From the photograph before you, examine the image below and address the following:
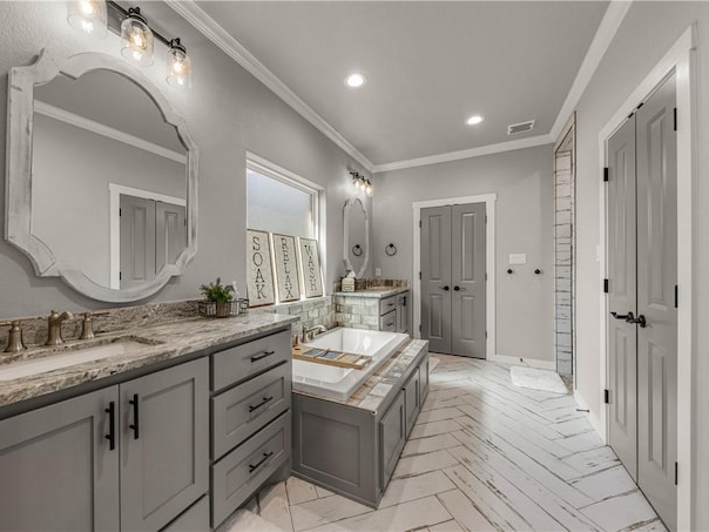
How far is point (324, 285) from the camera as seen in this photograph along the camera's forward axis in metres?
3.32

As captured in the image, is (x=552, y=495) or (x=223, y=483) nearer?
(x=223, y=483)

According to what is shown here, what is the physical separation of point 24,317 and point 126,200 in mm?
645

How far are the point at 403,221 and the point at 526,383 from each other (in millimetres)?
2586

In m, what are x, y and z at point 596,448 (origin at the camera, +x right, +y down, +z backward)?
(1.68, 1.26, -2.05)

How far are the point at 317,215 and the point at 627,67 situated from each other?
2.66 metres

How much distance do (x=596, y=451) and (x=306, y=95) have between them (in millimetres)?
3600

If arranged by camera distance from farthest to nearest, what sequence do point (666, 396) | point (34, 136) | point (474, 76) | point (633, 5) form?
point (474, 76) → point (633, 5) → point (666, 396) → point (34, 136)

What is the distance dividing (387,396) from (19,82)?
2191mm

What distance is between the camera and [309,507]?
1.56 m

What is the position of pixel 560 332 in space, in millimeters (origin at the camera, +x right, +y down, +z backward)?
(2423, 787, -3478)

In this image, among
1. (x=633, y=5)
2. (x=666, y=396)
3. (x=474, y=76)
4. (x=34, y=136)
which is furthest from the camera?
(x=474, y=76)

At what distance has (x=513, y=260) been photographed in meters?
3.78

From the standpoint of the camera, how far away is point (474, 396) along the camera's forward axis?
2864mm

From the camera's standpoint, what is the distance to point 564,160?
3542 mm

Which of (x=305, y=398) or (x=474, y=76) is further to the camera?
(x=474, y=76)

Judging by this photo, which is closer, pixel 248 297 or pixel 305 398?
pixel 305 398

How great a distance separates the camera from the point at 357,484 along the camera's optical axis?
5.22 feet

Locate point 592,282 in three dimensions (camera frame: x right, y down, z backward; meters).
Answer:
(1.90, 0.13, -2.36)

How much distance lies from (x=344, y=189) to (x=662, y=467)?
11.3 feet

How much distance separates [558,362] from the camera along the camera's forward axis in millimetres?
3468

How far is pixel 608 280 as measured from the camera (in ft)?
6.76

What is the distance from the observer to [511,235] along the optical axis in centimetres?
380
